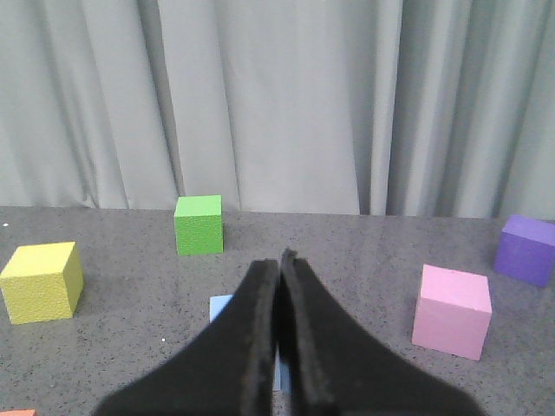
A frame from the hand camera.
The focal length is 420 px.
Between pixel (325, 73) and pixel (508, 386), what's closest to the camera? pixel (508, 386)
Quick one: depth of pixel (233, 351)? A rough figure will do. 3 inches
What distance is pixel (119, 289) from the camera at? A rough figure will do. 20 inches
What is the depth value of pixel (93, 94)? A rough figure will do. 26 inches
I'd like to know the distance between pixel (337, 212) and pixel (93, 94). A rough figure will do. 17 inches
